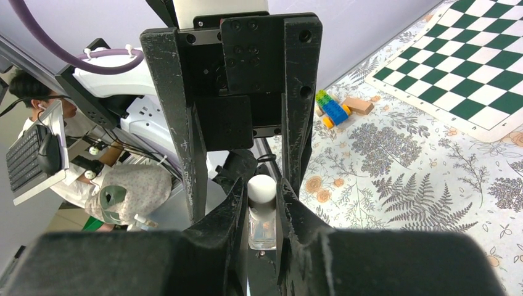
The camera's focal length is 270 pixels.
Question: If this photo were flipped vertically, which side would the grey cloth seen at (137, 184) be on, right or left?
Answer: left

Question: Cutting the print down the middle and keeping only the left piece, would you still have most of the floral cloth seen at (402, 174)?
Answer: no

